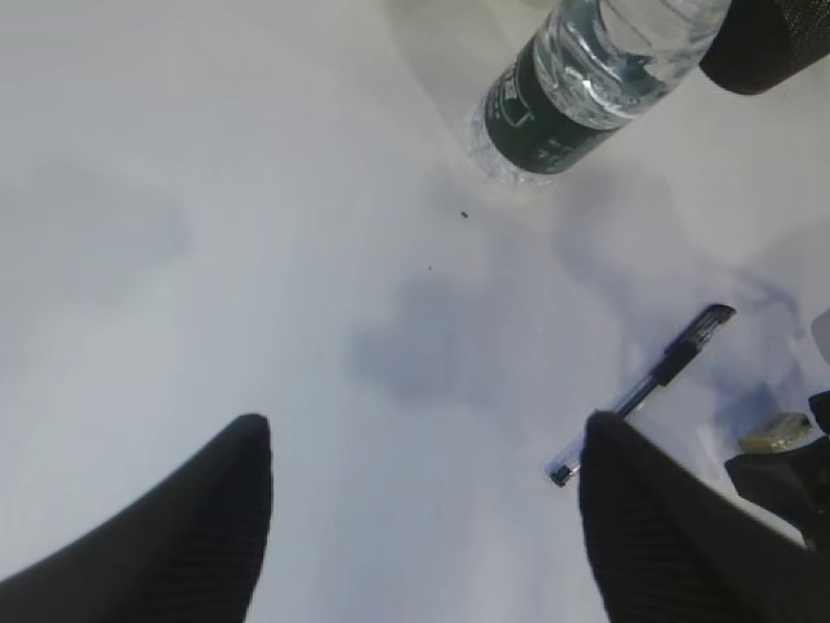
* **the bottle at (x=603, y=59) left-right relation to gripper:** Right.
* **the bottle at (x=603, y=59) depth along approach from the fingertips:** 16.0 centimetres.
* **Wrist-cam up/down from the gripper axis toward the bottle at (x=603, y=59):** Up.
